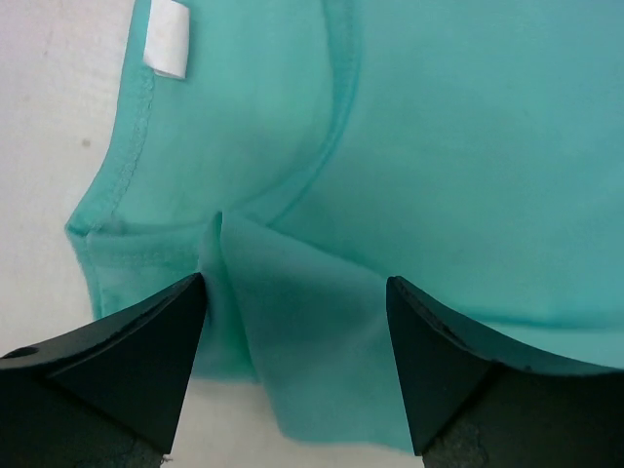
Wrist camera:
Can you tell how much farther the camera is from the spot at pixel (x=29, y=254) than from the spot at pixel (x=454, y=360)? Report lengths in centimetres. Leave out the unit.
8.5
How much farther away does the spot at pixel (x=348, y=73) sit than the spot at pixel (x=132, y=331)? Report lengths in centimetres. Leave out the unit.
7.6
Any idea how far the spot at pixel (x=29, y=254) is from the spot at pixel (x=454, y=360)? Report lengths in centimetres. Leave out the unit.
17.6
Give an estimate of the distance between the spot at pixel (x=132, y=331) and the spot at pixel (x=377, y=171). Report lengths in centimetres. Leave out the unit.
12.2
